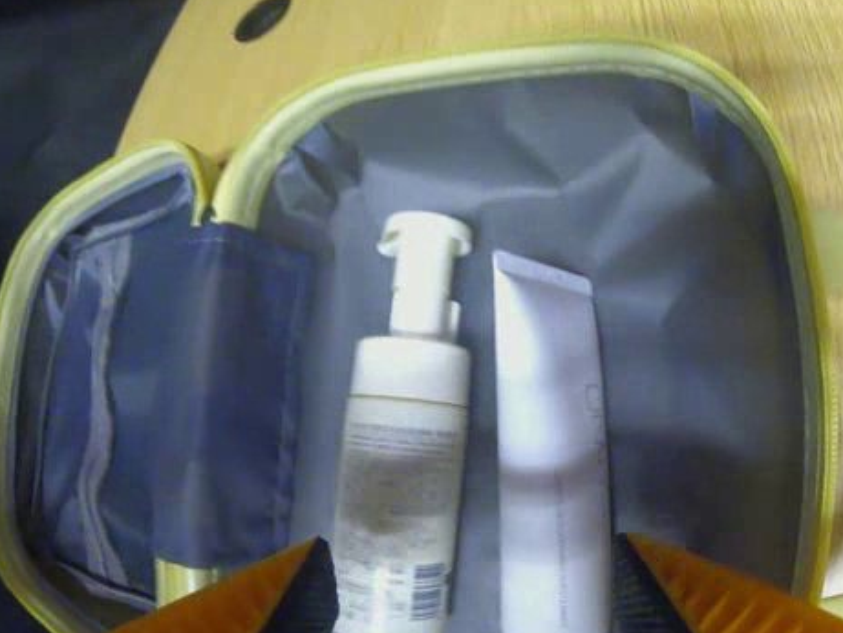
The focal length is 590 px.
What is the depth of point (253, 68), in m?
0.37
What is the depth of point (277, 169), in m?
0.24
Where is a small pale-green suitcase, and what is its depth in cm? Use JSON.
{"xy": [796, 229], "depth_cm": 14.0}
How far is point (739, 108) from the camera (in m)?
0.15
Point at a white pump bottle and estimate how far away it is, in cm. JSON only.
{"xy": [401, 449], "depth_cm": 19.8}
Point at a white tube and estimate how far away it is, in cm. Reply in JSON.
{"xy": [549, 474], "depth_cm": 18.8}
